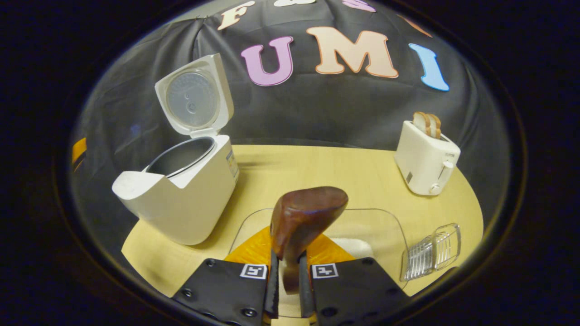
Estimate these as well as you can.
| the spot at pixel x=287, y=83 depth | 59 centimetres |
| greater camera distance (the spot at pixel x=377, y=228, the spot at pixel x=321, y=181) | the spot at pixel x=321, y=181 |
| the spot at pixel x=277, y=142 observed depth | 82 centimetres |
| the spot at pixel x=255, y=147 z-depth | 66 centimetres |
| measured depth of the spot at pixel x=205, y=233 | 23 centimetres |
| the spot at pixel x=205, y=255 z distance from camera | 22 centimetres |
